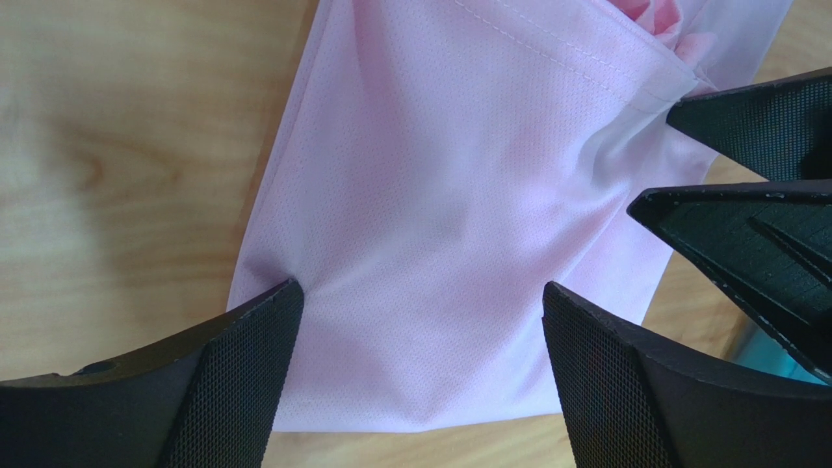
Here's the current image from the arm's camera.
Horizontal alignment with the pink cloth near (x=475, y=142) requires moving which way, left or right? right
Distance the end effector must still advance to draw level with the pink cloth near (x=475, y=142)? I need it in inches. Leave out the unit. 2.0
